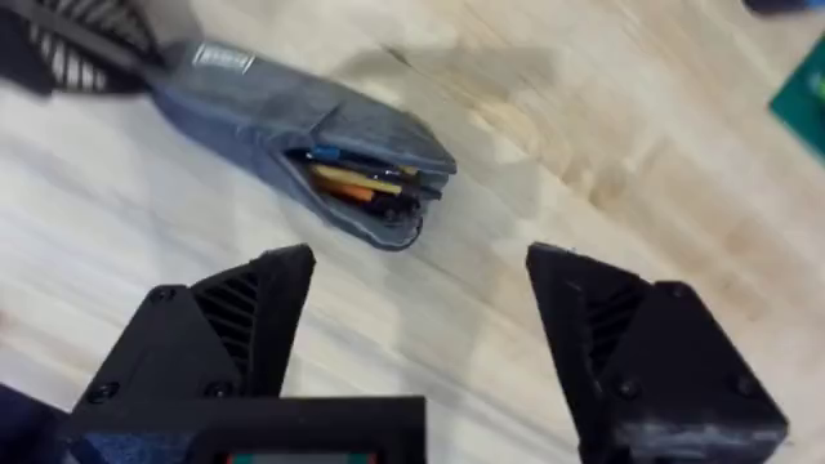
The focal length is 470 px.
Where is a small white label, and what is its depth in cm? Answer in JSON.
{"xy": [213, 56], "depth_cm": 33.3}
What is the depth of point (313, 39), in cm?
38.0
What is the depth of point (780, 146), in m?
0.450
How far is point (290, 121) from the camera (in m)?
0.302
